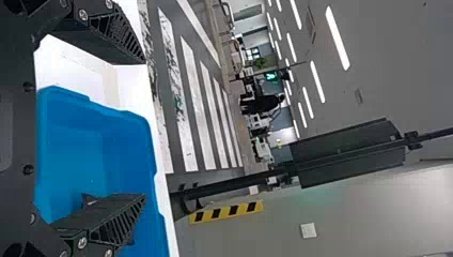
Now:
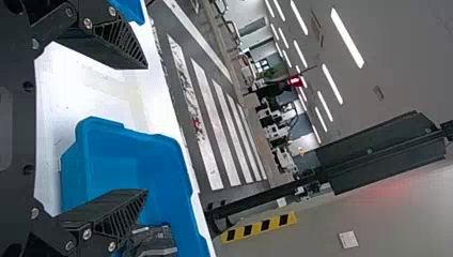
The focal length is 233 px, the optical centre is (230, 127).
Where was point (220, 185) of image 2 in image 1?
[195, 168]
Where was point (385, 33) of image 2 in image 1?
[372, 40]
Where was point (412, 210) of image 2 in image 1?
[369, 209]
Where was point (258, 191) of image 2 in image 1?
[231, 177]
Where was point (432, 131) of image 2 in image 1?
[396, 139]
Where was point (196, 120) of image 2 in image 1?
[178, 100]
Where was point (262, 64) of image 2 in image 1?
[253, 52]
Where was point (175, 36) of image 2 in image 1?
[166, 11]
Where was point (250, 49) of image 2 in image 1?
[243, 35]
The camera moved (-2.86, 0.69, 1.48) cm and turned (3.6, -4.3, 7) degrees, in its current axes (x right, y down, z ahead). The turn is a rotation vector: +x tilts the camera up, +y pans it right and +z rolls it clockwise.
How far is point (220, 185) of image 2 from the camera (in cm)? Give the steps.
Same point in image 1: (195, 168)
Lens distortion: small
Without the rotation = (195, 168) rotated by (-3.6, 4.3, -7) degrees = (218, 186)
Parallax in x = 218 - 220 = -2 px, too small to triangulate
Depth ≈ 297.0 cm
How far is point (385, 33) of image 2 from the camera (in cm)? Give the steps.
Same point in image 1: (372, 40)
Lens distortion: small
Without the rotation = (372, 40) rotated by (-3.6, 4.3, -7) degrees = (382, 35)
Parallax in x = 382 - 385 = -3 px, too small to triangulate
Depth ≈ 314.8 cm
